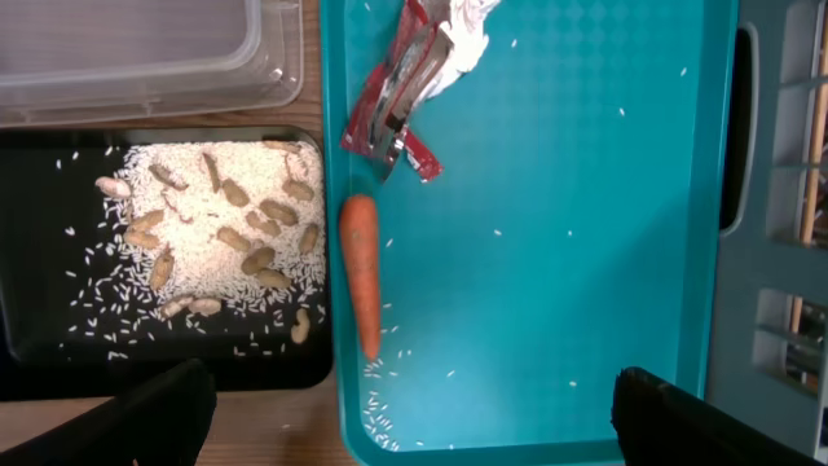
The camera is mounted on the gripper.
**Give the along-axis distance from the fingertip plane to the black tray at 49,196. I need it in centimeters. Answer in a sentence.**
The remaining forward travel before the fingers are even with the black tray is 21.7 cm.

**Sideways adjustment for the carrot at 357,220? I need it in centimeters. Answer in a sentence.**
The left-right offset of the carrot with respect to the end effector is 4.1 cm left.

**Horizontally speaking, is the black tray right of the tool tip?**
No

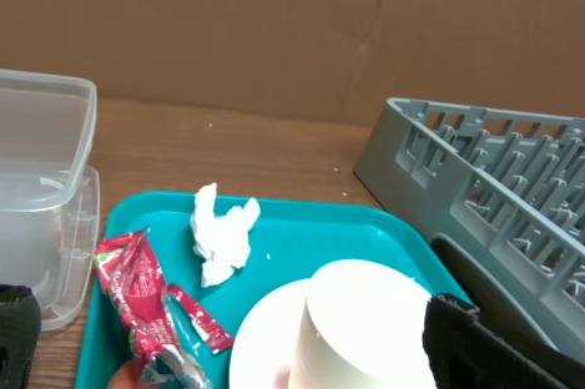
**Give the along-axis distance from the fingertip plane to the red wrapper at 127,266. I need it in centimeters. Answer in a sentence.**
The remaining forward travel before the fingers are even with the red wrapper at 127,266 is 15.0 cm.

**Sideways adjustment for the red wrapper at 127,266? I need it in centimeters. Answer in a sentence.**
The left-right offset of the red wrapper at 127,266 with respect to the end effector is 7.3 cm left.

